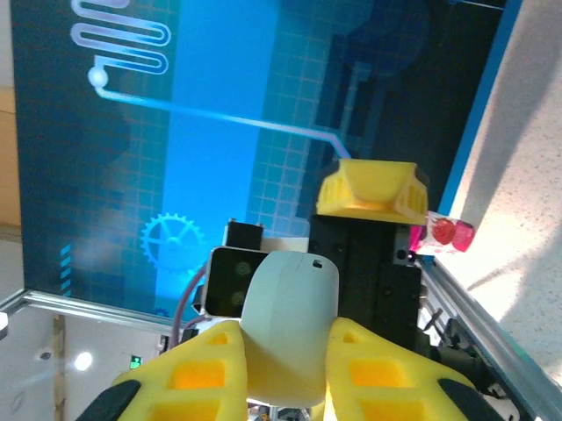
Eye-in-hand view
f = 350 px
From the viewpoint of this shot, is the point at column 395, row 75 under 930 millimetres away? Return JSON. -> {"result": true}
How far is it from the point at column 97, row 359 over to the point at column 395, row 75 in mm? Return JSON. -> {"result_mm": 3574}
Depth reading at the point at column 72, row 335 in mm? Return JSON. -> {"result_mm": 3109}
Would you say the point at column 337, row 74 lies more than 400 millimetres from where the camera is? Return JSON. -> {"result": true}
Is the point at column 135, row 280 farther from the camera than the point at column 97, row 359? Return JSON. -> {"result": false}
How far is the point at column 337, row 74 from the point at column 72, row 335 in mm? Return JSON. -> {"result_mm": 3454}
